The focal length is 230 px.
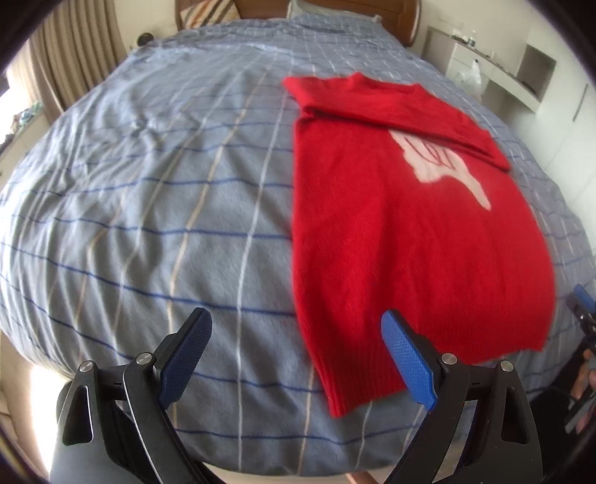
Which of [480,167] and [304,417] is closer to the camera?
[304,417]

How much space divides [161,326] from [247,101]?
11.70 inches

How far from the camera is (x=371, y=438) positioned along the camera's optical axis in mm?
129

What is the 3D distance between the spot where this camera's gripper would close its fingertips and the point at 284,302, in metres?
0.01

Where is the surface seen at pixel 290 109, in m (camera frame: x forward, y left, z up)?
(0.265, 0.006, 0.182)

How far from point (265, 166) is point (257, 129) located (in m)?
0.07

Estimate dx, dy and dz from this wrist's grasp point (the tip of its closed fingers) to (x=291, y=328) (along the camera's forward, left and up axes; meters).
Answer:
(0.004, 0.002, -0.015)

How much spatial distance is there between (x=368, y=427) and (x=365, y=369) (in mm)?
64

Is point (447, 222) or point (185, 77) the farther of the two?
point (185, 77)

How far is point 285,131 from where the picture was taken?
230mm

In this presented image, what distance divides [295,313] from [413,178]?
0.16 meters

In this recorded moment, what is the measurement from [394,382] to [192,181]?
22.6cm

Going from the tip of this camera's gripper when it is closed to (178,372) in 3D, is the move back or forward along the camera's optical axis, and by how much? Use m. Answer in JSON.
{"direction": "back", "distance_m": 0.060}

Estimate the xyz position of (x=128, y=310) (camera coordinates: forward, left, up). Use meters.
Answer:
(0.130, 0.121, -0.046)

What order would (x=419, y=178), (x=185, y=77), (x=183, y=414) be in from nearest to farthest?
(x=183, y=414), (x=419, y=178), (x=185, y=77)

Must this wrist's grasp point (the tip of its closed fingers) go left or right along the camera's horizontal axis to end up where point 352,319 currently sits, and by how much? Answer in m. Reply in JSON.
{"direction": "right", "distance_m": 0.035}

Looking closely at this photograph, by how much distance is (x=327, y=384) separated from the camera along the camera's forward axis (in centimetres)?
12.0

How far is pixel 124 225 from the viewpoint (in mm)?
162

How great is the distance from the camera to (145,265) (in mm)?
145

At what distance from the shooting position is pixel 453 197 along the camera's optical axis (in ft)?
0.59

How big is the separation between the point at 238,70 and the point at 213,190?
1.214ft

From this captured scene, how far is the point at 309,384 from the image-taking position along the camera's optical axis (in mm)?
130

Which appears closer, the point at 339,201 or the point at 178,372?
the point at 178,372

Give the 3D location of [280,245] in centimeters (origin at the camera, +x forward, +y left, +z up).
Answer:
(15.5, 1.0, 0.2)

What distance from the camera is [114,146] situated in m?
0.23

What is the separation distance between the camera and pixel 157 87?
330mm

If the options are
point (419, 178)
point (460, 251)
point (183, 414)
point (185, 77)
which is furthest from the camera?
point (185, 77)
